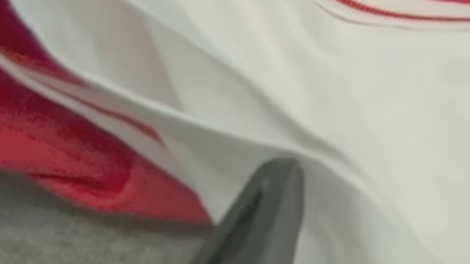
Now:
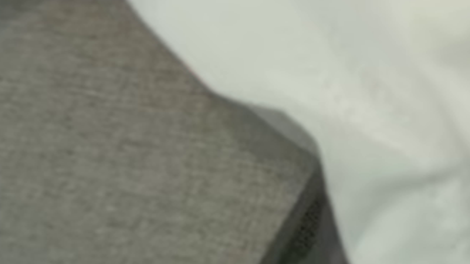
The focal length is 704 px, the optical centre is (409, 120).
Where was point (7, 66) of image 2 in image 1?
out of view
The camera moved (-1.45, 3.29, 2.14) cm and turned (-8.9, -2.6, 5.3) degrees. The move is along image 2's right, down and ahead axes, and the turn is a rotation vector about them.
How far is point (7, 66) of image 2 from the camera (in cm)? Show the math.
Match in image 1: out of view, so can't triangulate
Depth by eye ~ 12.7 cm
